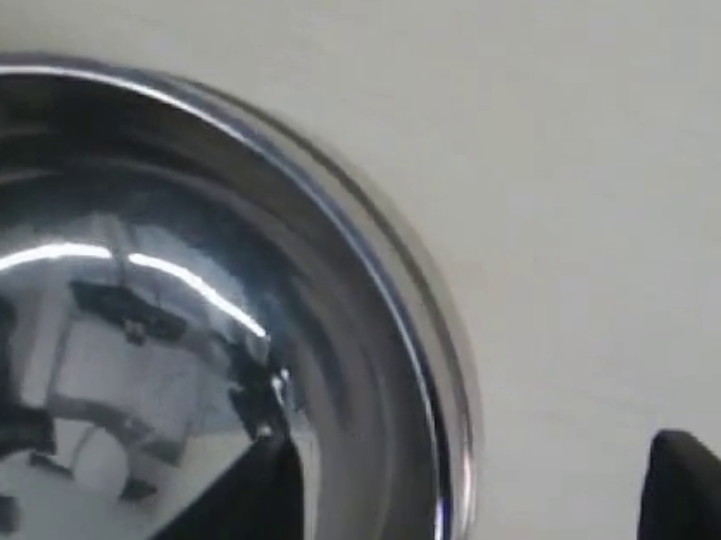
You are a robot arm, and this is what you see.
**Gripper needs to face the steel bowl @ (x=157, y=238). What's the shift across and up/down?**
5.9cm left; 2.1cm up.

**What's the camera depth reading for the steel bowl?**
~16.1cm.

